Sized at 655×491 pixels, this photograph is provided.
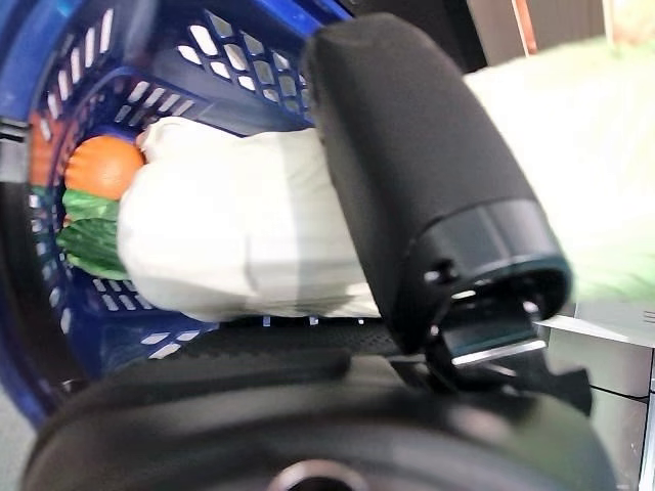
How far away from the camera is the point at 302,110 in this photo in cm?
34.8

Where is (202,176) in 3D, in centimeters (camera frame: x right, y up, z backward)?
(-3.8, 1.9, -9.7)

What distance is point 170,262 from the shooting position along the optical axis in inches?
3.65

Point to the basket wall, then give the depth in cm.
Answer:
[122,61], 25.1 cm

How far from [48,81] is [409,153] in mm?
176

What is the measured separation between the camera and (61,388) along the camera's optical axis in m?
0.129

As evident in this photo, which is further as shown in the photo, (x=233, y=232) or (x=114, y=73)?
(x=114, y=73)

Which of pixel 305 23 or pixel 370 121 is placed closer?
pixel 370 121

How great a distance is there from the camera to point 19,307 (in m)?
0.122

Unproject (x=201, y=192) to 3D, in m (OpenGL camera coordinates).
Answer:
(-0.037, 0.014, -0.095)

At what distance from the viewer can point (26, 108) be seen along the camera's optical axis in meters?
0.129

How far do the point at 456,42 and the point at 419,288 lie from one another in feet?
1.315

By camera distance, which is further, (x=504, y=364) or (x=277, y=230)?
(x=277, y=230)

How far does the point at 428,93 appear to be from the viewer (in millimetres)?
64

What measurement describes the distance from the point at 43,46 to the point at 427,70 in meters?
0.166

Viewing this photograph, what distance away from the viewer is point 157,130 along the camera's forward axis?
0.333m

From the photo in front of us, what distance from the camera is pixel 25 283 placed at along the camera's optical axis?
124mm
